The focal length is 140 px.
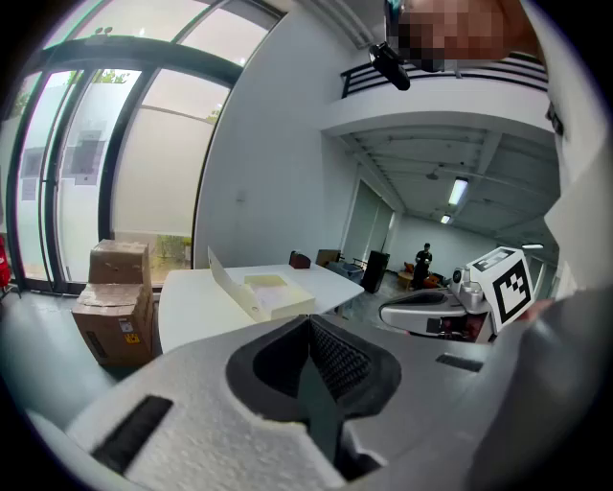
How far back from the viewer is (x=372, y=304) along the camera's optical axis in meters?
2.685

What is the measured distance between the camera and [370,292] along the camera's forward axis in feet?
10.580

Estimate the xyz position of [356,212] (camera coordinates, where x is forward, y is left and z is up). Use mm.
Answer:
(2927, -1051, 691)

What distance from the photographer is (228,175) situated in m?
1.133

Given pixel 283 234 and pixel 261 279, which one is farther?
pixel 283 234

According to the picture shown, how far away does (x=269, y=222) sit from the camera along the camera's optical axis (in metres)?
1.565

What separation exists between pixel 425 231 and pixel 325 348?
19.051 feet

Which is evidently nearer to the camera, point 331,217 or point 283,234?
point 283,234

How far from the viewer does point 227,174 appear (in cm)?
112.0

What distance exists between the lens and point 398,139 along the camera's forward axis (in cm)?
158.0

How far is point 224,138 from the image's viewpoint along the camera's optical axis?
0.992 m

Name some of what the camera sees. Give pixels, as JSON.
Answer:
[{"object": "person", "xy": [422, 264]}]

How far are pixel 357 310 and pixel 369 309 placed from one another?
28.1 cm

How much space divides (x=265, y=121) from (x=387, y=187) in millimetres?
3209

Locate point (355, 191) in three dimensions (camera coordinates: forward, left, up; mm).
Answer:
(2502, -899, 993)

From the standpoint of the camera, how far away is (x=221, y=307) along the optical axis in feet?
1.667

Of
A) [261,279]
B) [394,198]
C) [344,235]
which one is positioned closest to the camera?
[261,279]

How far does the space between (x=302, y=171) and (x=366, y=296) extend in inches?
110.26
